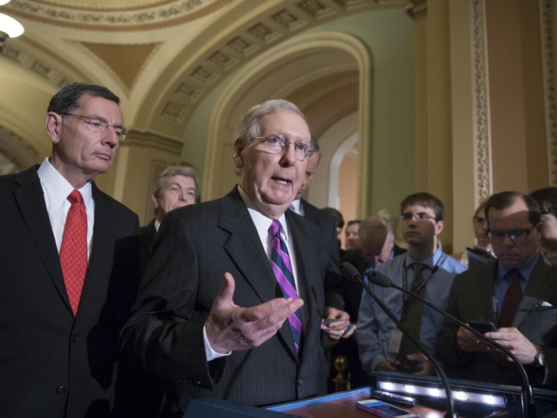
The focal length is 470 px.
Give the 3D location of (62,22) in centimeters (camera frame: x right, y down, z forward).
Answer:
(-380, -328, 834)

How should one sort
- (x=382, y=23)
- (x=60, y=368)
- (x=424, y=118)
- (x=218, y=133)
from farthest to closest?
(x=218, y=133), (x=382, y=23), (x=424, y=118), (x=60, y=368)

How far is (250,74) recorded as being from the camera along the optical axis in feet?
25.8

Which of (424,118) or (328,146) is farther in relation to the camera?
(328,146)

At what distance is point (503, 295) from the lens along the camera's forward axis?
6.10ft

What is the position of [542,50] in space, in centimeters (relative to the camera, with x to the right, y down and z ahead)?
(192, -115, 345)

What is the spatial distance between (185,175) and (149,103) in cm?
645

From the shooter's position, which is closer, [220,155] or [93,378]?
[93,378]

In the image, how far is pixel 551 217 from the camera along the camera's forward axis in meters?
2.12

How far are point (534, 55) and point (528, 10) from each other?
376 millimetres

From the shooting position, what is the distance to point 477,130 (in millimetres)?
3698

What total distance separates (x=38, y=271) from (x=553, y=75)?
3.56 meters

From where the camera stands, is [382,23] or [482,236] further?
[382,23]

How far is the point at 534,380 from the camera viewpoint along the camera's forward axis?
4.85 feet

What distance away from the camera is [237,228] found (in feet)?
4.00

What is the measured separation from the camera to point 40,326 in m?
1.23

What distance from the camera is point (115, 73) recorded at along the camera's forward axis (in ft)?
28.3

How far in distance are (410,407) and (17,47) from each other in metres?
9.47

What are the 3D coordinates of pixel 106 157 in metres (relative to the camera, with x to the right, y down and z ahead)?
(-0.54, -0.16, 1.48)

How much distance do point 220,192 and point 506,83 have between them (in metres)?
5.39

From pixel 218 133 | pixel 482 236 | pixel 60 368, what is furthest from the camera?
pixel 218 133

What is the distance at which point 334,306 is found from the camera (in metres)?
1.51

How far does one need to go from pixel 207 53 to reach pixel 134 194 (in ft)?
9.05
